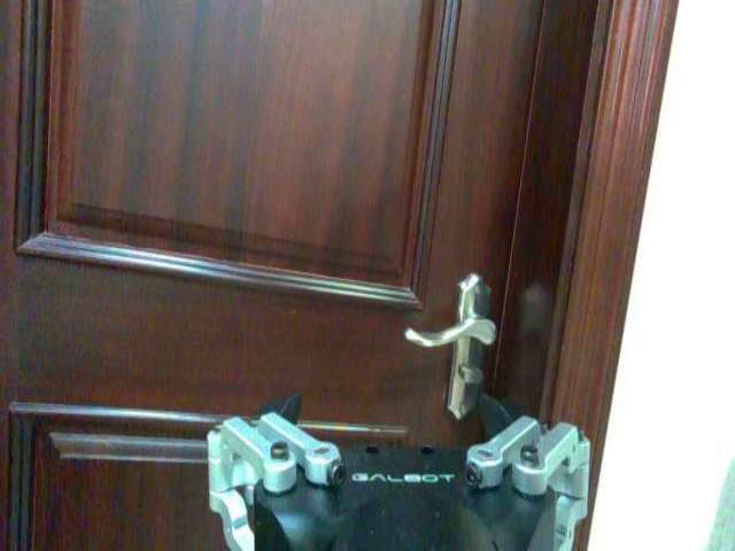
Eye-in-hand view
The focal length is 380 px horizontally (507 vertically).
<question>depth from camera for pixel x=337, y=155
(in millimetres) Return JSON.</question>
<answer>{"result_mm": 439}</answer>
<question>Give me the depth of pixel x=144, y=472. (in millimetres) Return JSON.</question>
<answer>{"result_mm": 429}</answer>
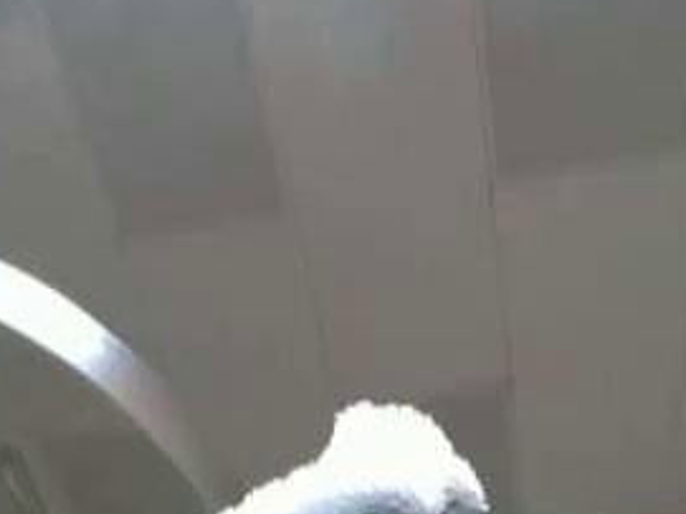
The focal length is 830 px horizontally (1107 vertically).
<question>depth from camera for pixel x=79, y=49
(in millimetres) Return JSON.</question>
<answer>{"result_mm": 809}</answer>
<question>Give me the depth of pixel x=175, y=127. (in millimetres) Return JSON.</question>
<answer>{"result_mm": 833}</answer>
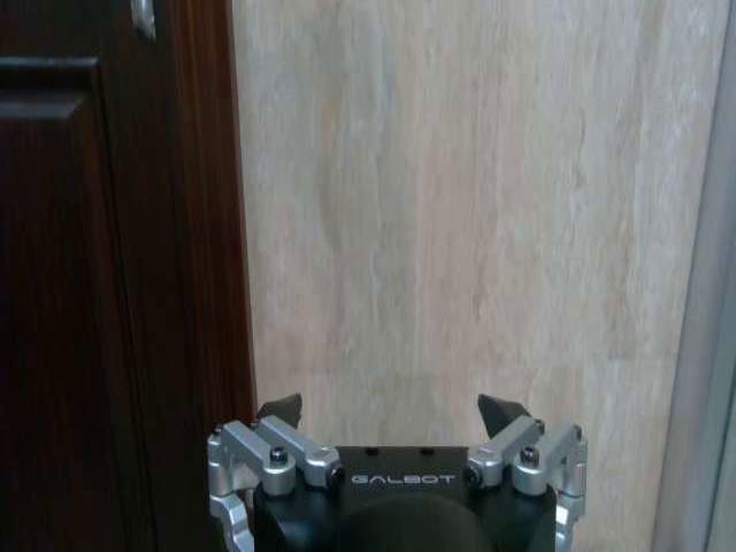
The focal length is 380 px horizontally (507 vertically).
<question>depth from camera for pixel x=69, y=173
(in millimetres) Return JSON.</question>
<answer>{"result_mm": 453}</answer>
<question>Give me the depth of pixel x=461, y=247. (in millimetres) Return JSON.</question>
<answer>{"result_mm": 397}</answer>
